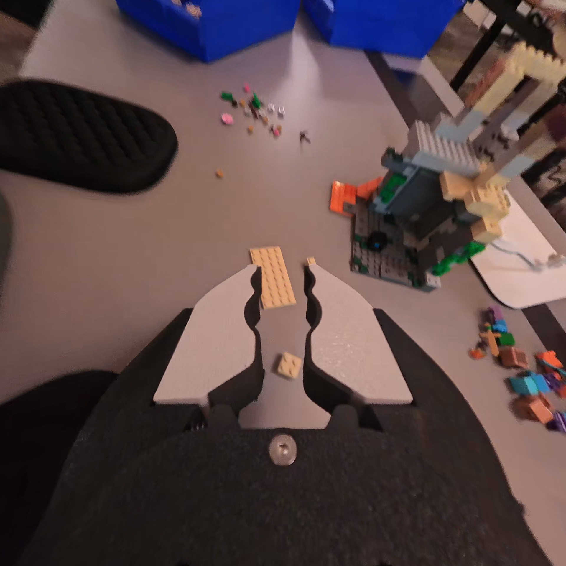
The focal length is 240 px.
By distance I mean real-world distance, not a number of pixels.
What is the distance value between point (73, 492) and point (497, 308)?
355 mm

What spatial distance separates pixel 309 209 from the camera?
29.0 cm

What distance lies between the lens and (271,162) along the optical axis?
0.311 metres

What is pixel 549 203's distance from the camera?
4.760 ft

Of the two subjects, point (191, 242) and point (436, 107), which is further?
point (436, 107)

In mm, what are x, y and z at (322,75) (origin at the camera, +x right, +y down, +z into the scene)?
(73, -386, 442)

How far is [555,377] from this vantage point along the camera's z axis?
0.241m

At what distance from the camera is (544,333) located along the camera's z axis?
281mm

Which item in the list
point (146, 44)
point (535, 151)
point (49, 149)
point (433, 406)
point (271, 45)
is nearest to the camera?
point (433, 406)

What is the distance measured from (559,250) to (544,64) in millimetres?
304

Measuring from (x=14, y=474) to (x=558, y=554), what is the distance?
37.9 cm

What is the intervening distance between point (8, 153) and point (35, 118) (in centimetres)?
5.0

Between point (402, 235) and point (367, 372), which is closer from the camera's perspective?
point (367, 372)

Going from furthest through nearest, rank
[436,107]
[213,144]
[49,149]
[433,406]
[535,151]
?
[436,107] → [213,144] → [49,149] → [535,151] → [433,406]

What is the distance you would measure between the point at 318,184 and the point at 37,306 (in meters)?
0.307

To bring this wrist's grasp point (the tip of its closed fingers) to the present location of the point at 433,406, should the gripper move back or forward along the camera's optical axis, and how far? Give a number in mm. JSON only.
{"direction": "back", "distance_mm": 83}

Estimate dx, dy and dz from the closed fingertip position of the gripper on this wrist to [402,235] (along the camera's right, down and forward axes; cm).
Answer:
(14.8, -5.0, 15.0)

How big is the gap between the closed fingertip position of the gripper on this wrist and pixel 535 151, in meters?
0.224

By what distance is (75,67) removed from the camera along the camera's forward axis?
1.011 feet

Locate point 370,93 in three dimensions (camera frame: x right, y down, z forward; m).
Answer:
(0.166, -0.361, 0.451)

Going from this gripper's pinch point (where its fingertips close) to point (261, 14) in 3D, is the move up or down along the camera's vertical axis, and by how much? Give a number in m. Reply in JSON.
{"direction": "up", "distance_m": 0.442}

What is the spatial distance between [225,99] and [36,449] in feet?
1.395

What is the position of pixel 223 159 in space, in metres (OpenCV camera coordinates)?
(-0.074, -0.152, 0.294)

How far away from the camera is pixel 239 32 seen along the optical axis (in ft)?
1.264

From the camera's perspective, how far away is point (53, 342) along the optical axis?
176 millimetres

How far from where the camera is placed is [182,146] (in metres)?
0.289
